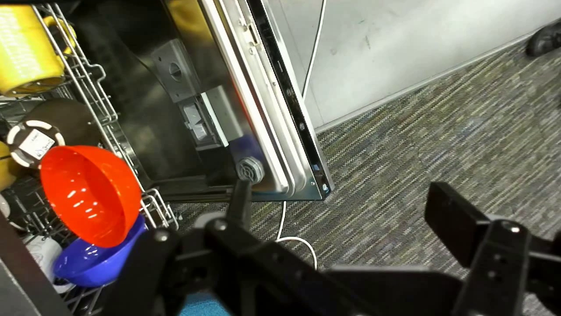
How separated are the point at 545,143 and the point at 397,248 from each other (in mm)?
975

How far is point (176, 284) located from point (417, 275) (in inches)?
3.03

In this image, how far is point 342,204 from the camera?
1.39 meters

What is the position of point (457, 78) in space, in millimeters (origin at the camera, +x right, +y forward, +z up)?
(795, 1448, 356)

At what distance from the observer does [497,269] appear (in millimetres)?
86

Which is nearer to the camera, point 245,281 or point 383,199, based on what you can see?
point 245,281

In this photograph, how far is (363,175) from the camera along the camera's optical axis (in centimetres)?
139.7

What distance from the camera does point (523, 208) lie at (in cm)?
172.2

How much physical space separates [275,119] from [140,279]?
1.465 feet

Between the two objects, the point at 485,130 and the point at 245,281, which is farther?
the point at 485,130

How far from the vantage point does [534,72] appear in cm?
156.5

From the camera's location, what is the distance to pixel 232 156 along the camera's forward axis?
1.935 ft

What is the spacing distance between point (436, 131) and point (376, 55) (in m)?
0.47

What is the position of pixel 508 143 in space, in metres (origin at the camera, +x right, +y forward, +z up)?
(1.140, 1.611, 0.070)

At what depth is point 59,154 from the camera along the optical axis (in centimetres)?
38.9

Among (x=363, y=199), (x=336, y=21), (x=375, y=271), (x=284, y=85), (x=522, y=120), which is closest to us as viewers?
(x=375, y=271)

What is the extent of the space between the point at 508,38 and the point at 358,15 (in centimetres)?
77.5

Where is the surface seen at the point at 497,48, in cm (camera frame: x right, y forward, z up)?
(99.2, 147.3, 49.9)

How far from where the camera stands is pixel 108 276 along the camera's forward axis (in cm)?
44.6

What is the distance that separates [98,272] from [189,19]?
0.39 m

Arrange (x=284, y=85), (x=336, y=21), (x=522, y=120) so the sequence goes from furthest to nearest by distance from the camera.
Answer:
(x=522, y=120), (x=336, y=21), (x=284, y=85)

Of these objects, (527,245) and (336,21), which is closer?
(527,245)

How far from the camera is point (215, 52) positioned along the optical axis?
501 millimetres
